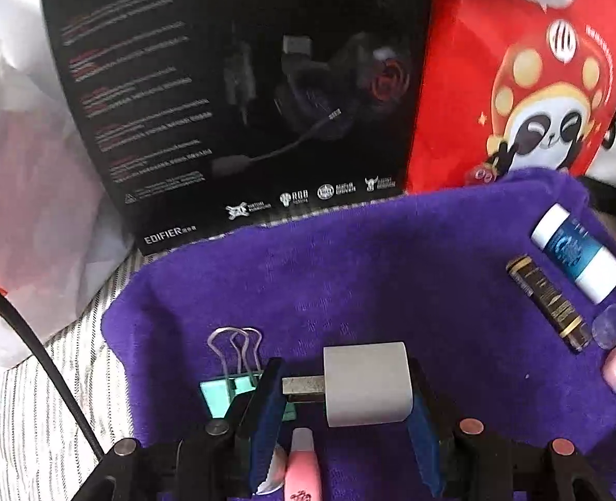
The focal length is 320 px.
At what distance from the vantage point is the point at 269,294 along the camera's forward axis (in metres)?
0.178

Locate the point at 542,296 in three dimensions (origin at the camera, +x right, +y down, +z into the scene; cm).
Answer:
(14.9, 2.6, 16.2)

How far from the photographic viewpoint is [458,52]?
0.476ft

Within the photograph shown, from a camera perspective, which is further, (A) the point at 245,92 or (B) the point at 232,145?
(B) the point at 232,145

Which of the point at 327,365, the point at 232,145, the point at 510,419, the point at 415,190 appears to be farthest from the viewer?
the point at 415,190

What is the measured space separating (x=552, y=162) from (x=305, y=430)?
0.289 metres

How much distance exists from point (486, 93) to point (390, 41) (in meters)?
0.071

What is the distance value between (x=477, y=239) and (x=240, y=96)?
0.178m

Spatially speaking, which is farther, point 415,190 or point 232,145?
point 415,190

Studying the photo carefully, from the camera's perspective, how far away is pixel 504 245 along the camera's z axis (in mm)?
199

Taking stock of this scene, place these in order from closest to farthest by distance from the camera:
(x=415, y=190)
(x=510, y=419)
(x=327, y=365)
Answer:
(x=327, y=365) → (x=510, y=419) → (x=415, y=190)

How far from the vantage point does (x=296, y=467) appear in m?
0.115

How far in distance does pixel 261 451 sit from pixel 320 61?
0.583ft

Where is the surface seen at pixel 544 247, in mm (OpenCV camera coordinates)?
(171, -7, 186)

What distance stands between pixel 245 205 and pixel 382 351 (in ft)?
0.488

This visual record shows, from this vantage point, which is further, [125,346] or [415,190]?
[415,190]

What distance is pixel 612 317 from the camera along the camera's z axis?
149 millimetres

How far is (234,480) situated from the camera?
58 millimetres

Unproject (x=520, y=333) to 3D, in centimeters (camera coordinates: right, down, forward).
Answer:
(12.8, 4.8, 15.6)

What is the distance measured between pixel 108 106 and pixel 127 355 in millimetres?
131

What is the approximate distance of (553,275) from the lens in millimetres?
180

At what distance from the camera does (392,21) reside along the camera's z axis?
0.459ft

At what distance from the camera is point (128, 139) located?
15.4 centimetres
